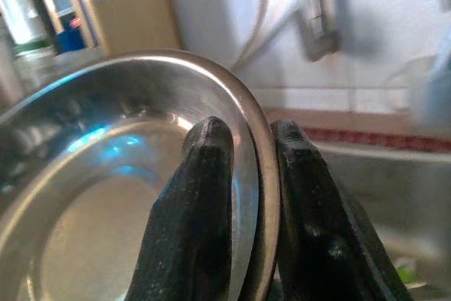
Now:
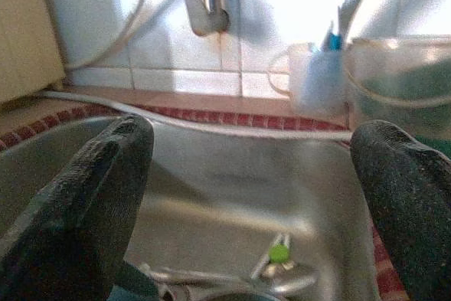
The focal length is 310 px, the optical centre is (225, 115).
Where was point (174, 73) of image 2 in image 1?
[286, 91]
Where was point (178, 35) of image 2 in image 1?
[288, 57]
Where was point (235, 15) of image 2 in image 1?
[344, 36]
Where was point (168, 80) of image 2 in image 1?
[280, 97]
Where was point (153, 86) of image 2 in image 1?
[266, 104]
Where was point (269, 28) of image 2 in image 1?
[380, 46]
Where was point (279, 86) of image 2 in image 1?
[394, 102]
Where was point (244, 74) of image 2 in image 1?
[356, 91]
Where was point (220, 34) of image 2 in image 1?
[330, 55]
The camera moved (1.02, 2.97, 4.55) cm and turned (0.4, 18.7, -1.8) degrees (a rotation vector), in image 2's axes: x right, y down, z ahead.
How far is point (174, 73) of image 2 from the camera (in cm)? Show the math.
In image 1: (286, 91)
Lens distortion: small
Corrected for the turn = (286, 91) rotated by (-0.4, -18.7, 1.8) degrees = (185, 94)
Shift in y = 94 − 73 = 21 px
Pixels from centre = 94 − 115 = -21 px
Depth = (focal length × move down − pixels from centre × move ahead) / shift = (310 × 2.97 − (-21) × 4.55) / 21 = (920.7 − (-95.55)) / 21 = 1016.25 / 21 = 48.4 cm
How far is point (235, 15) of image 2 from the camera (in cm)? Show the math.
In image 1: (344, 36)
Lens distortion: small
Corrected for the turn = (344, 36) rotated by (-0.4, -18.7, 1.8) degrees = (240, 45)
Shift in y = 45 − 15 = 30 px
Pixels from centre = 45 − 115 = -70 px
Depth = (focal length × move down − pixels from centre × move ahead) / shift = (310 × 2.97 − (-70) × 4.55) / 30 = (920.7 − (-318.5)) / 30 = 1239.2 / 30 = 41.3 cm
